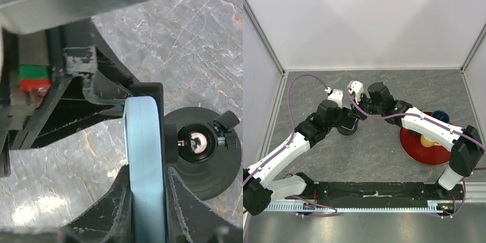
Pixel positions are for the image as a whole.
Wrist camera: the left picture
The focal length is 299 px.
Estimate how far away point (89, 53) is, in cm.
9.0
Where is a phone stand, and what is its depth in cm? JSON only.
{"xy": [212, 169], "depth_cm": 34.6}
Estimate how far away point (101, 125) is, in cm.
38.9
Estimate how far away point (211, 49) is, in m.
0.408
